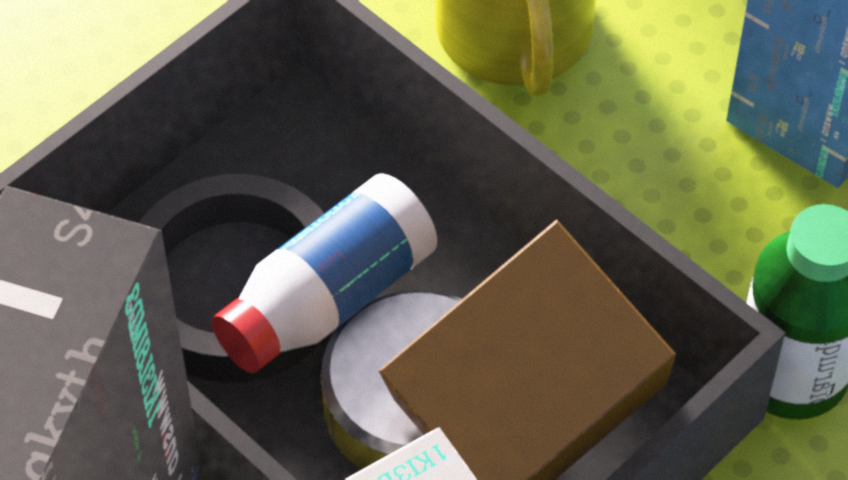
**how much further is the spot at (265,3) than the box at (531,364) from the cam
1. 31.5 centimetres 2. 10.4 centimetres 3. 18.1 centimetres**
3. 18.1 centimetres

**How far is the bottle at (327,273) from me, looking through this camera?
1. 102.0 centimetres 2. 50.1 centimetres**
1. 102.0 centimetres

**Answer this for the image: the spot at (138,98) closer to the camera than the spot at (75,247)?
1. No 2. Yes**
1. No

**Can you tell how far the spot at (791,98) is from the camera?
1. 51.2 centimetres 2. 110.1 centimetres 3. 23.9 centimetres**
2. 110.1 centimetres

**At what distance from the camera does the spot at (159,120) appear?
1. 185.5 centimetres 2. 65.4 centimetres 3. 110.1 centimetres 4. 312.5 centimetres**
3. 110.1 centimetres

